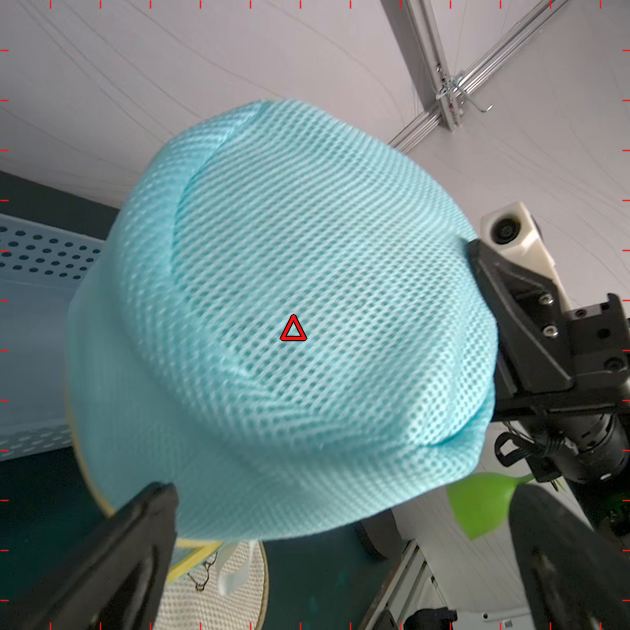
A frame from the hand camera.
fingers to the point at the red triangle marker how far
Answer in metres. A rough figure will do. Roughly 0.05 m.
